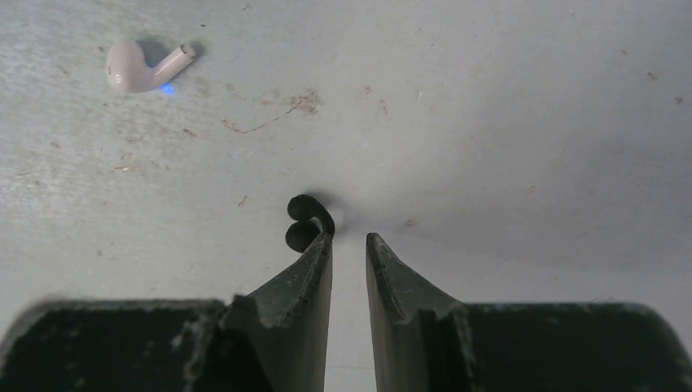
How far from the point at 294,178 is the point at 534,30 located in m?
0.106

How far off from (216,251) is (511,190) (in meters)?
0.143

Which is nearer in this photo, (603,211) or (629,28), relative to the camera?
(629,28)

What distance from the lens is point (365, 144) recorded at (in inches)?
5.70

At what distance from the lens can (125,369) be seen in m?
0.031

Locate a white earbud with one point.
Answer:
[143, 67]

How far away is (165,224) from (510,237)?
16.6 cm

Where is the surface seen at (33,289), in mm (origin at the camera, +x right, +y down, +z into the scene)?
(-182, 54, 201)

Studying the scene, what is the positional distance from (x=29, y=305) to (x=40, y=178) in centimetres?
9.9

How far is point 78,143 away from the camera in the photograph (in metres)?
0.152

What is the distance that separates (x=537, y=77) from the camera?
12.8cm

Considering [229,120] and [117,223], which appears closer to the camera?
[229,120]

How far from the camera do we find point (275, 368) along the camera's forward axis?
0.197ft

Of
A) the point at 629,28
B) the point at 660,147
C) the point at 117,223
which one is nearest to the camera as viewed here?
the point at 629,28

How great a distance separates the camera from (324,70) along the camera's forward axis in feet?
0.429

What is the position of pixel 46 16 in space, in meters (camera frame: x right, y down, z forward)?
(-0.110, -0.065, 0.127)

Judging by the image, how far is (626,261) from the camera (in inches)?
6.58

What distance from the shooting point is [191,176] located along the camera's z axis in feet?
0.516
